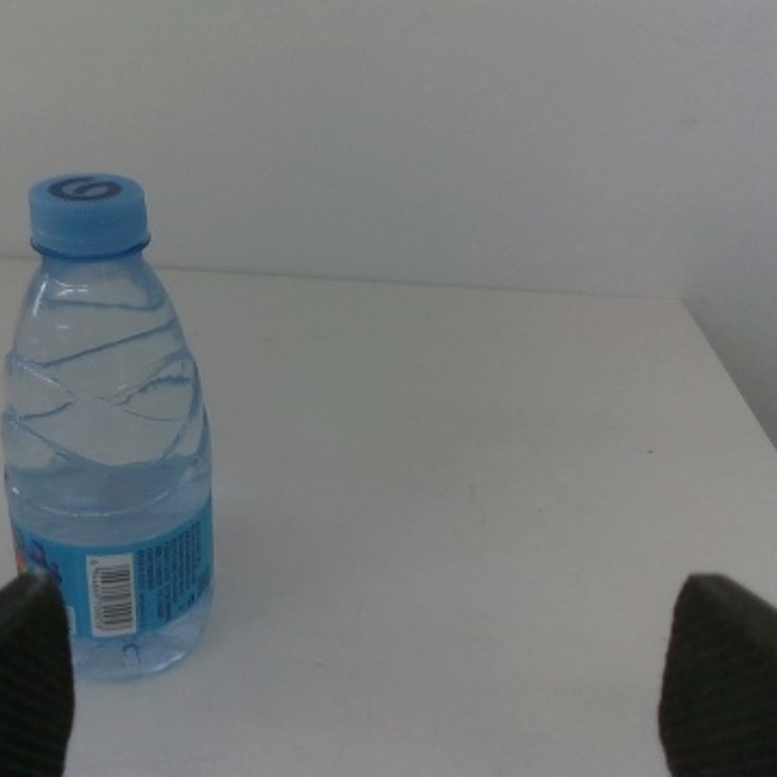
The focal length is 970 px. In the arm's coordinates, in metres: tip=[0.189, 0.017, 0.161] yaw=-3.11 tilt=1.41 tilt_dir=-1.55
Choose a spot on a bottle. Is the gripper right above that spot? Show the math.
Bottle: pixel (104, 419)
Where the gripper would land: below the picture
Gap right in the picture: about -0.064 m
Gap up in the picture: about 0.157 m
Picture right, in the arm's axes = (cos(yaw), sin(yaw)) = (cos(-3.11), sin(-3.11)) = (-1.000, -0.032)
Picture up, in the arm's axes = (-sin(yaw), cos(yaw)) = (0.032, -1.000)
Move = gap right * picture right + gap up * picture up = -0.064 * (-1.000, -0.032) + 0.157 * (0.032, -1.000) = (0.069, -0.155) m
New position = tip + move = (0.189, 0.017) + (0.069, -0.155) = (0.258, -0.138) m
Distance to move = sqrt(0.069^2 + (-0.155)^2) = 0.170 m
Lined up (within 0.02 m)? 0.170 >= 0.02, so no
